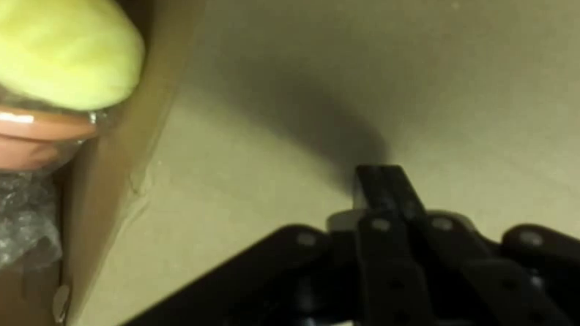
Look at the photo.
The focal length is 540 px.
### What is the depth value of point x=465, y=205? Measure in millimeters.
Somewhere near 190 millimetres.

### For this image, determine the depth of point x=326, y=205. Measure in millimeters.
It's roughly 189 millimetres from the lens.

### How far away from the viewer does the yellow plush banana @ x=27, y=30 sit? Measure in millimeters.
164 millimetres.

